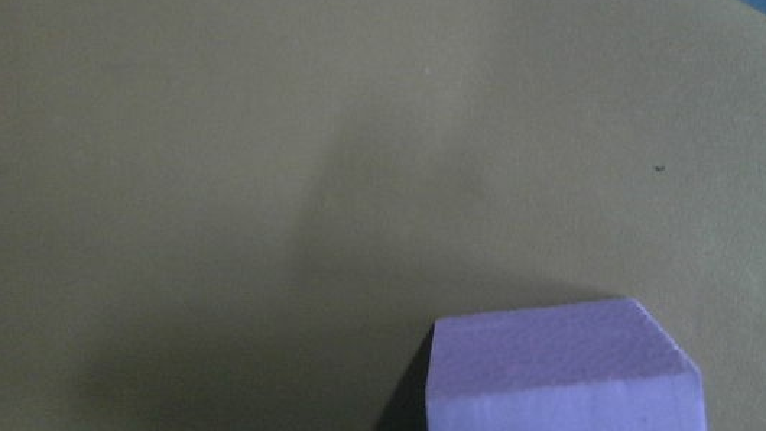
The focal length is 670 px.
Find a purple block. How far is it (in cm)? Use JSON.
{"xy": [562, 410], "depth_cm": 14.3}
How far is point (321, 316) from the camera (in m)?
0.205
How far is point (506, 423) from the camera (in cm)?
14.3
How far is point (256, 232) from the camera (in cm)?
20.3
